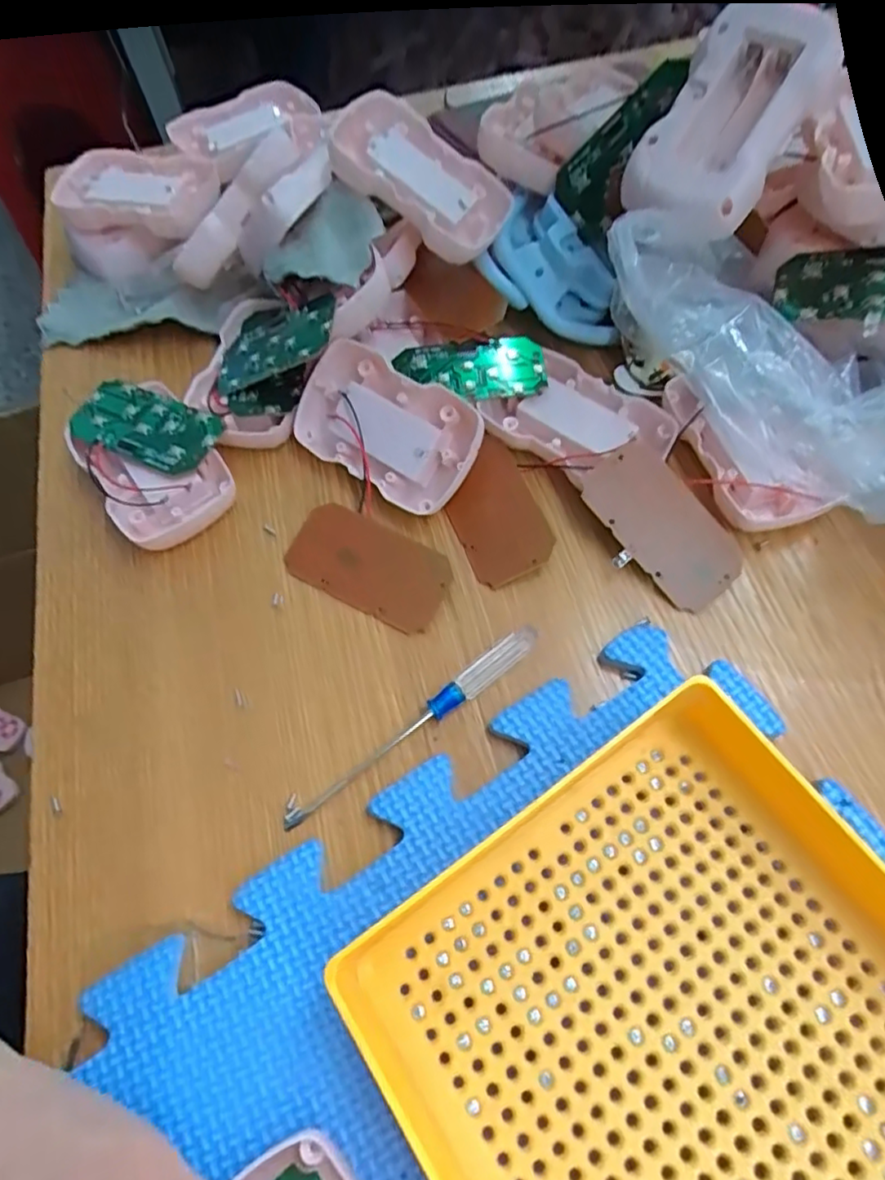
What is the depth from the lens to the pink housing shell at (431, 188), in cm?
31.0
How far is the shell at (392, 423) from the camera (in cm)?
29.2
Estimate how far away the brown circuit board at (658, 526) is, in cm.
27.4
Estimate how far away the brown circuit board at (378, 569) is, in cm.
27.7
